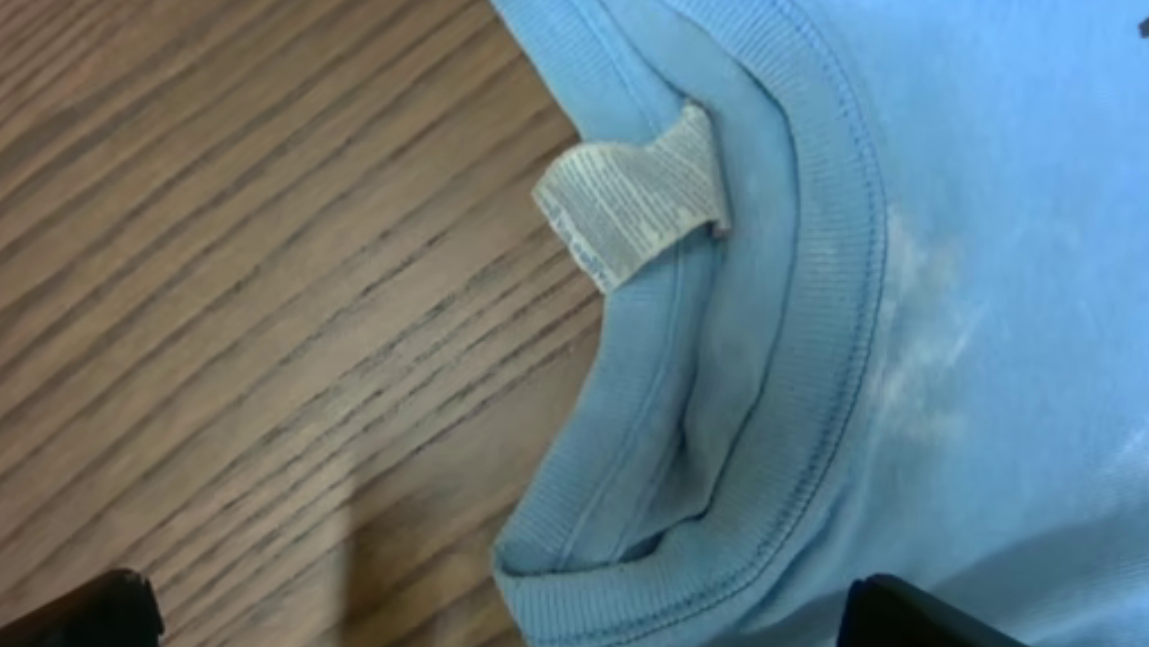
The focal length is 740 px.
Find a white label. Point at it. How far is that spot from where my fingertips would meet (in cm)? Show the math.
Where the fingertips would meet: at (496, 612), depth ≈ 9.5 cm
White label: at (627, 197), depth ≈ 14.2 cm
Ahead = object depth - fingertip depth = 14.2 - 9.5 = 4.7 cm
Right of the fingertips ≈ 2.5 cm
Down from the fingertips ≈ -6.3 cm
Distance = √(ahead² + right² + down²) = √(4.7² + 2.5² + (-6.3)²) = 8.2 cm
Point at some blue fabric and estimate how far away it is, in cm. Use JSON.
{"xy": [908, 383], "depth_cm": 14.0}
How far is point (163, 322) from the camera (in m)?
0.161
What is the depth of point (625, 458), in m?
0.145
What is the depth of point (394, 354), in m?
0.155
